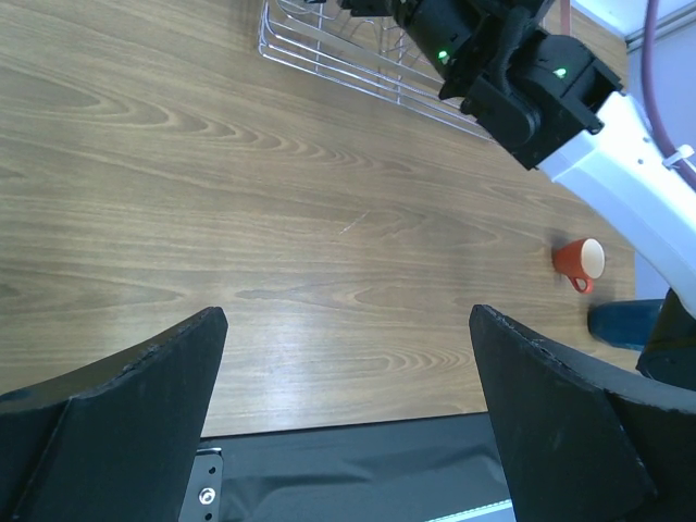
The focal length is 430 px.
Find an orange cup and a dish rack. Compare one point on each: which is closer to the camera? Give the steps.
Orange cup: pixel (579, 260), depth ~ 63.4 cm
Dish rack: pixel (365, 54), depth ~ 51.9 cm
Depths: 51.9 < 63.4
Closer: dish rack
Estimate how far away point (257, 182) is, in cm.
43.8
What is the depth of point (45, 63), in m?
0.352
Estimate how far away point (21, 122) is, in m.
0.340
